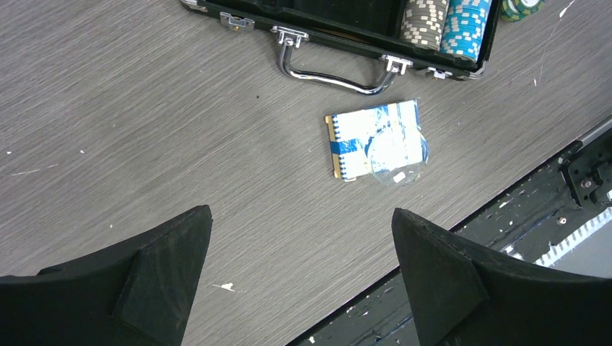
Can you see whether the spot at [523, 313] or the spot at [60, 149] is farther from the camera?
the spot at [60, 149]
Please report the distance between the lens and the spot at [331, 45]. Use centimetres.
around 28.9 centimetres
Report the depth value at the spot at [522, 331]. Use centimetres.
around 6.1 centimetres
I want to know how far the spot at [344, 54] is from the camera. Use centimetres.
around 31.5 centimetres
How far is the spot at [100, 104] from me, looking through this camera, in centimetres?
around 27.6 centimetres
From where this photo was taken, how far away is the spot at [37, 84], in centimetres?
around 26.3 centimetres
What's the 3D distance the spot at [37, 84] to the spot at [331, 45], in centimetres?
around 25.8 centimetres
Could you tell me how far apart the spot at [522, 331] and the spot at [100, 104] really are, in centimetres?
around 32.5 centimetres
